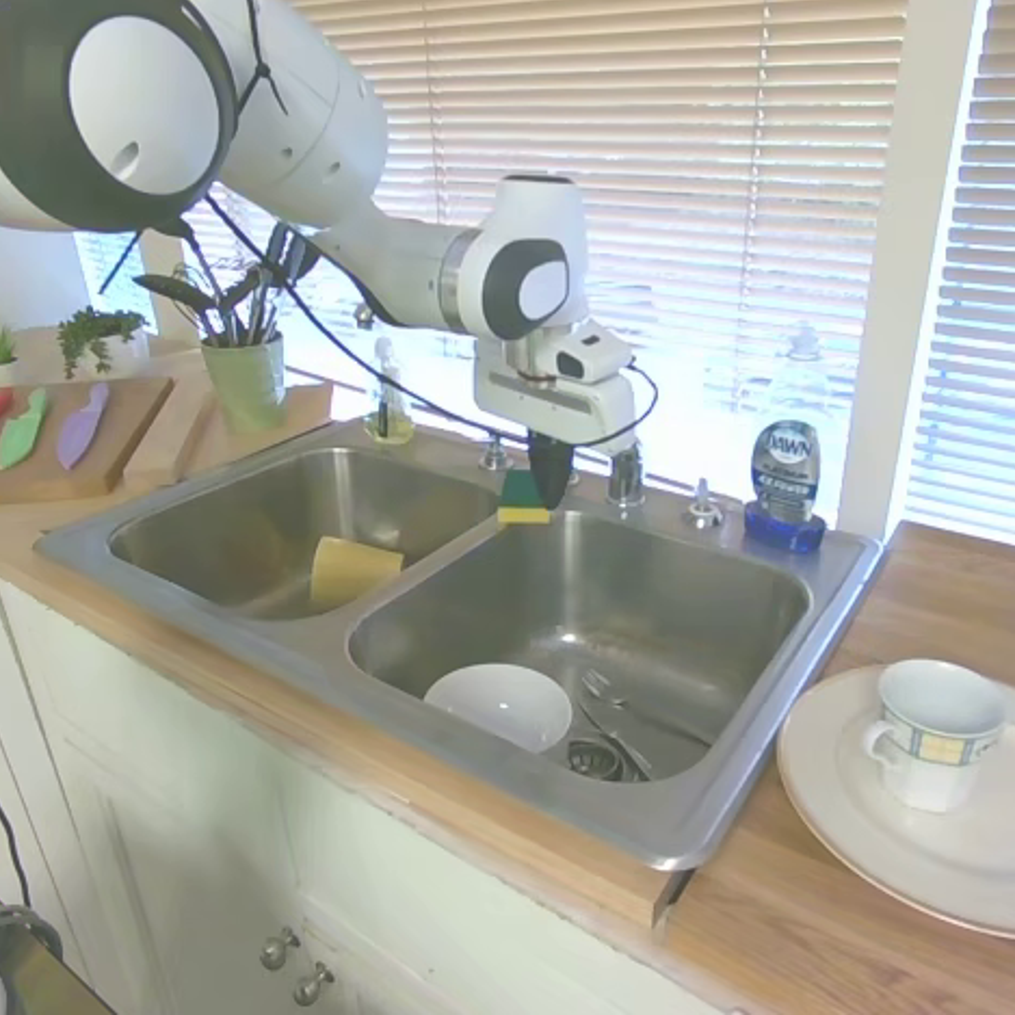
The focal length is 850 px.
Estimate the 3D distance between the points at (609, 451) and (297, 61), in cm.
44.9
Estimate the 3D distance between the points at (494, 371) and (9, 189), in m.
0.564
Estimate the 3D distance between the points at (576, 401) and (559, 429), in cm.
4.2
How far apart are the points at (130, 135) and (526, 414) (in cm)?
56.1
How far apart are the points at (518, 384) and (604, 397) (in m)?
0.121
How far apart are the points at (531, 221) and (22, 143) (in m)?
0.446
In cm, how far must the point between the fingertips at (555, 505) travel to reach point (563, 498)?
1.3
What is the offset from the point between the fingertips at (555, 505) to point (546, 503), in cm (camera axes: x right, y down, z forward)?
-1.0, -0.2, -1.0
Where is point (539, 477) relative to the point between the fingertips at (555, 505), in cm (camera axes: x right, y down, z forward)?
-1.7, -3.1, -2.0
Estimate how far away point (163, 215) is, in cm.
38.1
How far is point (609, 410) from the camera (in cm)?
79.3
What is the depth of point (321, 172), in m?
0.508
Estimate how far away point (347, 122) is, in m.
0.502
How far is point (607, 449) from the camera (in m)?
0.816
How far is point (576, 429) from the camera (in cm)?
83.6
